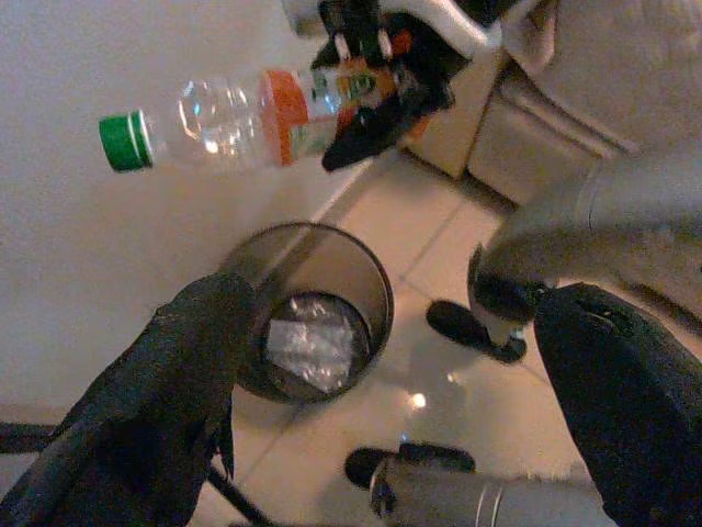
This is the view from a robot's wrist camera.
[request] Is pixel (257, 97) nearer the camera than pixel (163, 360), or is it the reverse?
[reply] It looks like pixel (163, 360) is nearer.
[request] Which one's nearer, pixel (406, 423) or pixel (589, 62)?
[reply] Pixel (589, 62) sits closer.
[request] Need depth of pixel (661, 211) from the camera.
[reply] Its depth is about 0.283 metres.
